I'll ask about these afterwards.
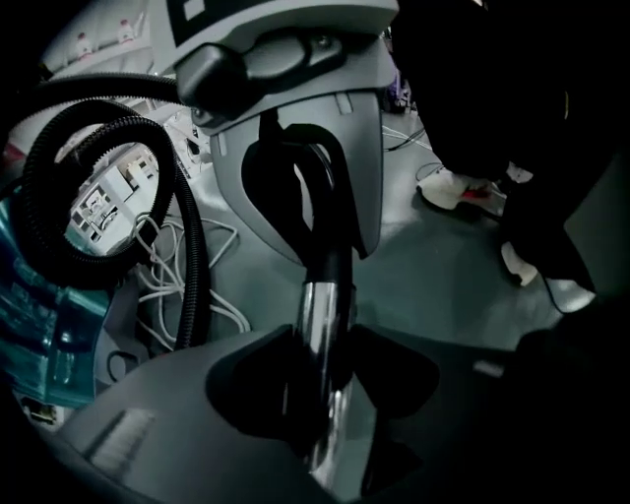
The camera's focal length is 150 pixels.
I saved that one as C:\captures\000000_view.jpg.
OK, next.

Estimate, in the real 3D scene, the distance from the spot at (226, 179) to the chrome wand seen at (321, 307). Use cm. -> 9.7 cm.
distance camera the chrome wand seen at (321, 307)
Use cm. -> 8.5 cm.
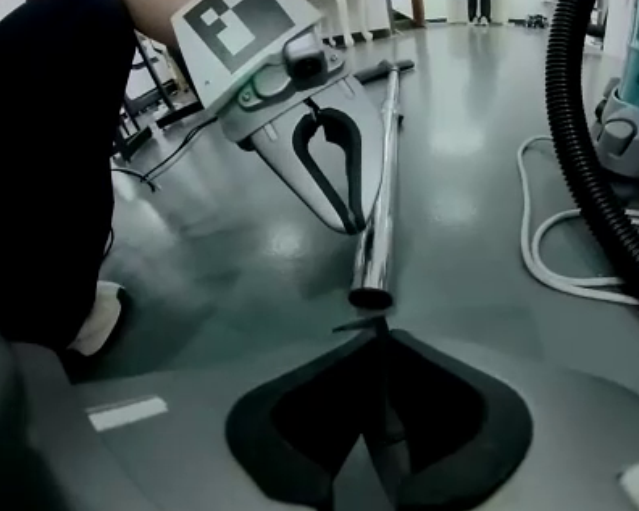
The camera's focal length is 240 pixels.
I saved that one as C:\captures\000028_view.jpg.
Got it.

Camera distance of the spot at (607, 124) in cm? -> 11.1 cm.
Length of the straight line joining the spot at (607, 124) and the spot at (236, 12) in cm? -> 34.5 cm.
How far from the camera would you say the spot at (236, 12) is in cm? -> 10.3 cm.
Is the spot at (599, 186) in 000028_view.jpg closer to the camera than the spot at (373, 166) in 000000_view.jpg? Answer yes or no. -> No.
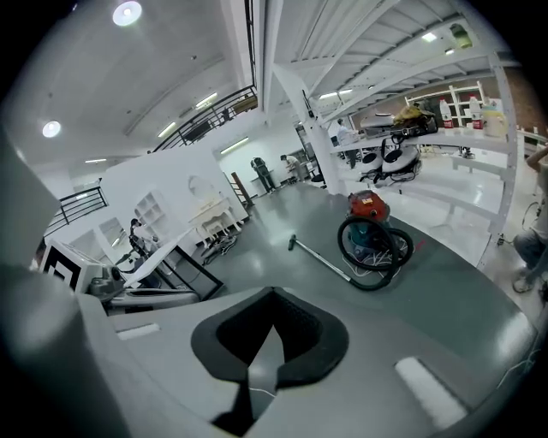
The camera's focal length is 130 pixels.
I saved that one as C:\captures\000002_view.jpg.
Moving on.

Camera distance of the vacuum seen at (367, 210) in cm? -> 72.2 cm.
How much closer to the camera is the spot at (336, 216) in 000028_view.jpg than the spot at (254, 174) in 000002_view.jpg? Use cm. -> 464.7 cm.
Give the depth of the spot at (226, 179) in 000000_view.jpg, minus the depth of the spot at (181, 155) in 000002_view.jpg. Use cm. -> -228.7 cm.
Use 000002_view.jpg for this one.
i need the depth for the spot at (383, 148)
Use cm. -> 80.6 cm.
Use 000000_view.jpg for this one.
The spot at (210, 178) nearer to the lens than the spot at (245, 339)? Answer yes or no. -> No.
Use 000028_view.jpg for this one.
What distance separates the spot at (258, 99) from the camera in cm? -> 14.4 cm.
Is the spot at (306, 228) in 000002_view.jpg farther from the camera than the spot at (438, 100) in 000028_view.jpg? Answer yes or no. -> Yes.
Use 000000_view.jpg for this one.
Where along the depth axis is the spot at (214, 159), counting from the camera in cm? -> 7.1 cm.
